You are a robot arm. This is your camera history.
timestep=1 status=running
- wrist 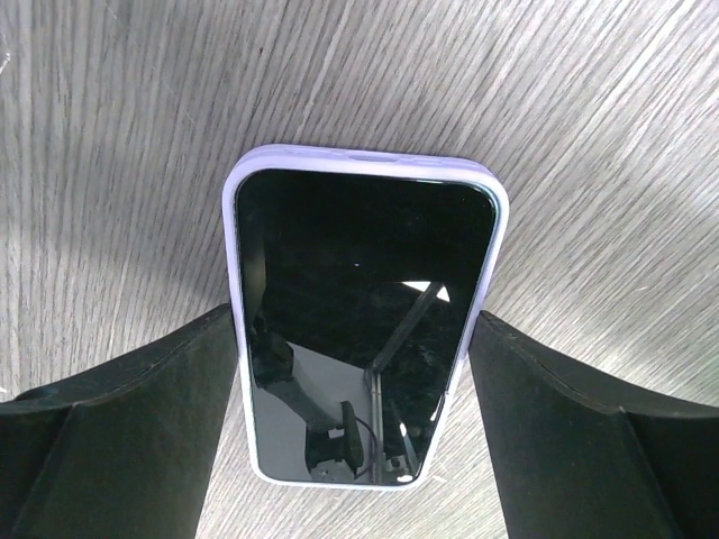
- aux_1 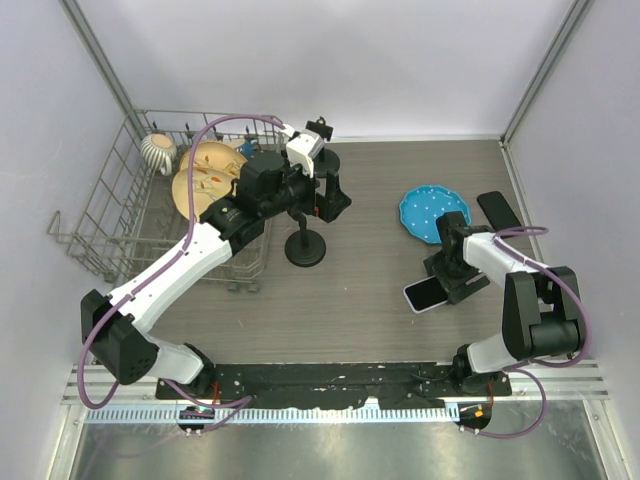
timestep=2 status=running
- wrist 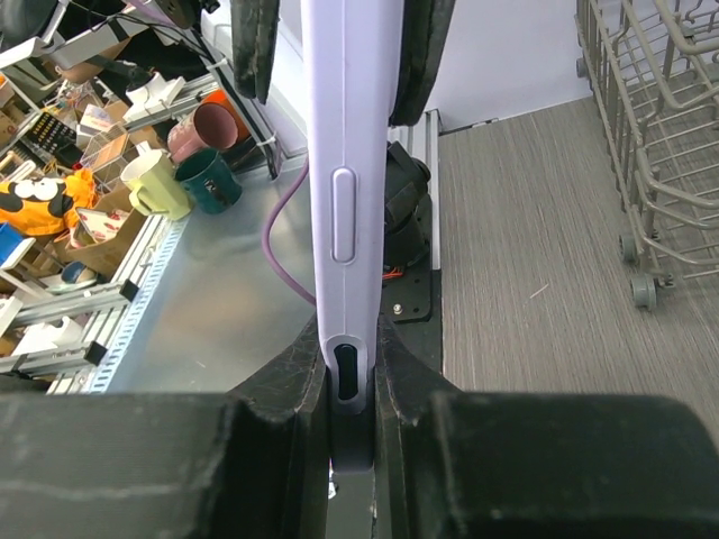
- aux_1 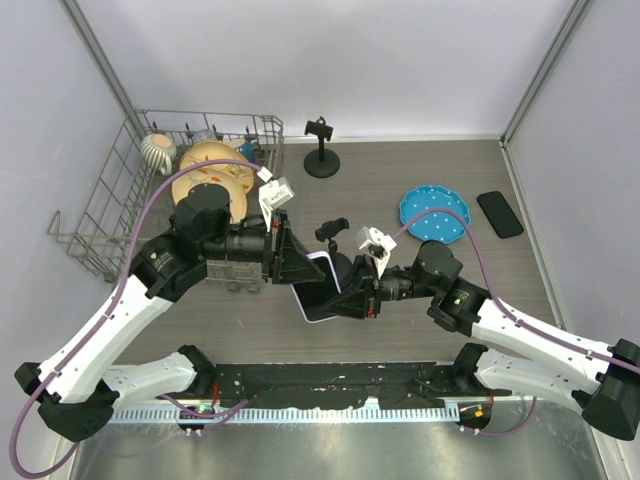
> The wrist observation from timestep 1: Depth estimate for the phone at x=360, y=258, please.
roughly 12.7 cm
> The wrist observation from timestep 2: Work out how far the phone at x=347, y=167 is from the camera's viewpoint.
roughly 7.1 cm
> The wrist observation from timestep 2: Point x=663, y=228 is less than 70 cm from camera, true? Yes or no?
yes
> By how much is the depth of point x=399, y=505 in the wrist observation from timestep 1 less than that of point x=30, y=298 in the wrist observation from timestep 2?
195.0 cm
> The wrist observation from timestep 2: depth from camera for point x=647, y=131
roughly 51.0 cm
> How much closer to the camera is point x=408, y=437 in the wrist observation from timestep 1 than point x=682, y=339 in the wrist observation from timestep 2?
18.8 cm
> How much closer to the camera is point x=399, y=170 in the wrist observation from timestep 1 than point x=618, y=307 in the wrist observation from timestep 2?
29.1 cm
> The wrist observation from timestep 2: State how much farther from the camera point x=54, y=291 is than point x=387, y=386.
roughly 209.7 cm
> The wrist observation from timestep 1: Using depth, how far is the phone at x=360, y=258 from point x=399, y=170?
roughly 2.9 cm
